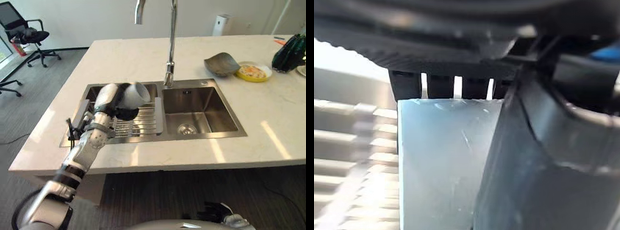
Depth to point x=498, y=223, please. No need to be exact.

~6 cm

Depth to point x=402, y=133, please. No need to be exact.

~9 cm

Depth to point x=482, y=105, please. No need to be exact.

~9 cm

